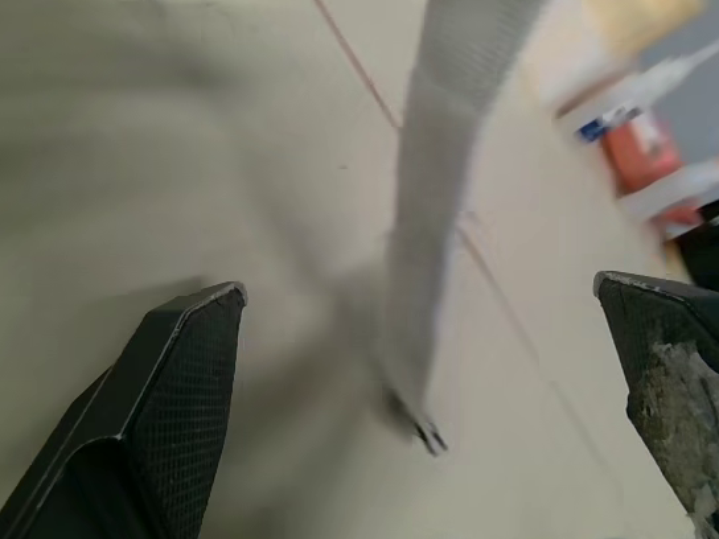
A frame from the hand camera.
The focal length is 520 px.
What's the z-distance of the strap @ (456, 130) from the camera (cm)? Return JSON. -> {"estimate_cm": 6.7}
Which of these two is further from the camera: the point at (276, 252), the point at (224, 411)? Return JSON. -> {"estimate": "point at (276, 252)"}
how far between the strap @ (456, 130) and the point at (266, 241)
Measure in cm. Return JSON. -> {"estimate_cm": 7.6}
Estimate how far from the lens the point at (266, 241) is. Measure in cm. Return JSON. -> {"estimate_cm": 13.3}
Estimate the camera's range to the point at (184, 385). Measure in cm. Return JSON. -> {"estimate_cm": 7.2}
